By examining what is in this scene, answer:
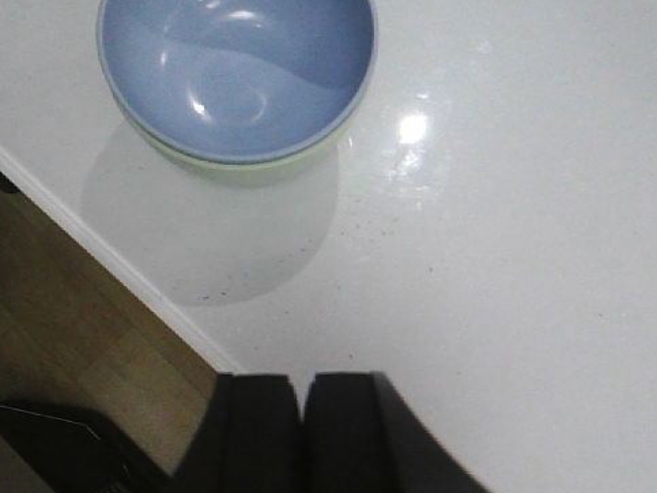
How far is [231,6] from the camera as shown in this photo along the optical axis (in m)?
0.381

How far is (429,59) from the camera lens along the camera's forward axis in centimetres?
42.6

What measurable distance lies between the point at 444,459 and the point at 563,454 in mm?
281

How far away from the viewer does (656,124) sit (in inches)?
16.50

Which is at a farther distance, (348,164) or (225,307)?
(348,164)

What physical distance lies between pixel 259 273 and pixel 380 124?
11.9 centimetres

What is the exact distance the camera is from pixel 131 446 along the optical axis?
1.063 m

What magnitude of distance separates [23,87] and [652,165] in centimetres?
37.6

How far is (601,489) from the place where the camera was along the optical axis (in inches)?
13.26

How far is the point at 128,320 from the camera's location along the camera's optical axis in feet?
3.745

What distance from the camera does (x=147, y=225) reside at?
0.368 metres

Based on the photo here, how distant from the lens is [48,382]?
43.00 inches

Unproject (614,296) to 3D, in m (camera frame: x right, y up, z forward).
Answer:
(0.154, -0.027, 0.375)

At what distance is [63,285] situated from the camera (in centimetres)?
115.5

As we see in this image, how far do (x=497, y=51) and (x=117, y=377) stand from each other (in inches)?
34.70

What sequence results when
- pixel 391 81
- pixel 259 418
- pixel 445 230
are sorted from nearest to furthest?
pixel 259 418 → pixel 445 230 → pixel 391 81

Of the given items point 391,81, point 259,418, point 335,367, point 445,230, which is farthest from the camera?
point 391,81

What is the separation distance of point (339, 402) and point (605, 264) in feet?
1.032

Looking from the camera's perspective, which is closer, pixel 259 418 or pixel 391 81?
pixel 259 418

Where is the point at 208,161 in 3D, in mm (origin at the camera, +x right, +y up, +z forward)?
(-58, 42, 324)

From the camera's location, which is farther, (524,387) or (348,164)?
(348,164)

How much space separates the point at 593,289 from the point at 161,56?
0.885 feet

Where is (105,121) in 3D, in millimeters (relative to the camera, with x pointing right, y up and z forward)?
(-132, 74, 391)
